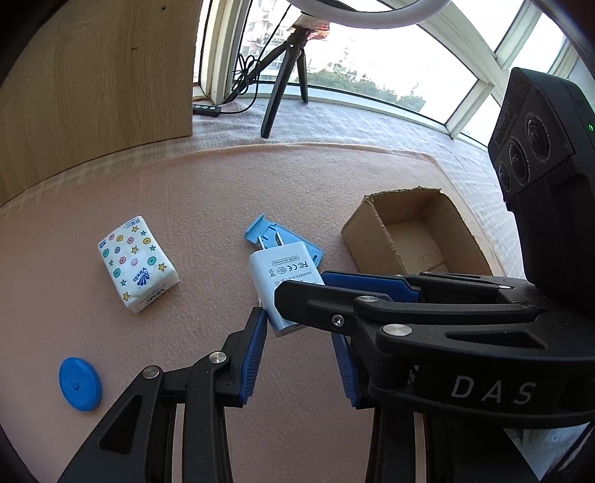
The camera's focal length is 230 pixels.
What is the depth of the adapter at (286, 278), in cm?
12.6
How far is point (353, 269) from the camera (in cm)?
24.3
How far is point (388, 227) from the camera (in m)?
0.284
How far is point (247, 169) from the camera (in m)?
0.271
